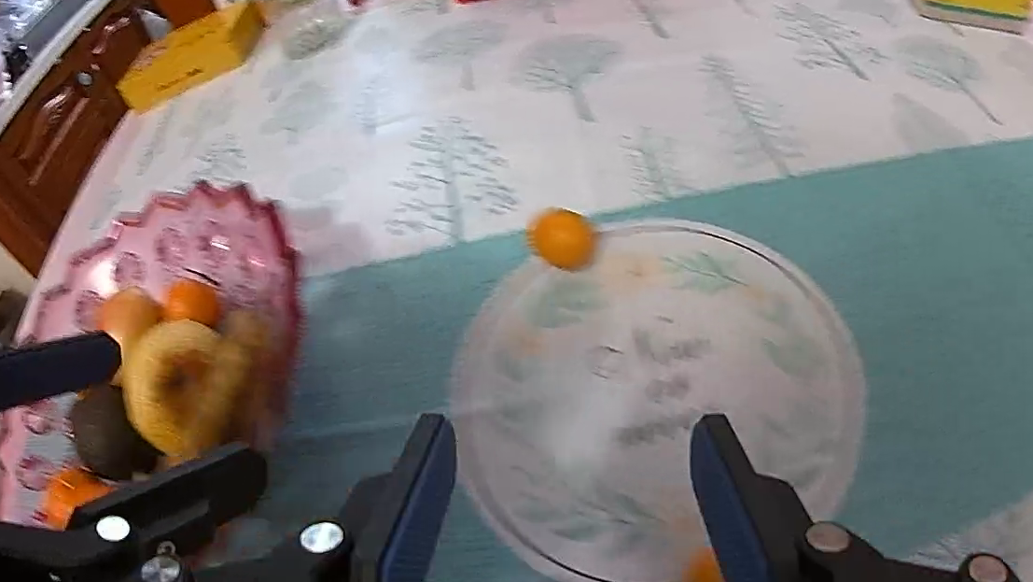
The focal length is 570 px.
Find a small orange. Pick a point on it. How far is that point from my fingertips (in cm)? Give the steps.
Where the fingertips would meet: pixel (577, 435), depth ≈ 12.9 cm
Small orange: pixel (562, 235), depth ≈ 29.9 cm
Forward = object depth − fingertip depth = 29.9 − 12.9 = 17.0 cm
Right of the fingertips ≈ -0.6 cm
Down from the fingertips ≈ -5.8 cm
Straight-line distance = √(forward² + right² + down²) = √(17.0² + (-0.6)² + (-5.8)²) = 18.0 cm
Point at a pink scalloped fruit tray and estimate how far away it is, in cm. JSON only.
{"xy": [225, 235], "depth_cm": 30.4}
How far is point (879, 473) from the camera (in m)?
0.226
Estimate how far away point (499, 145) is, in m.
0.386
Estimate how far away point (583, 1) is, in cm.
50.1
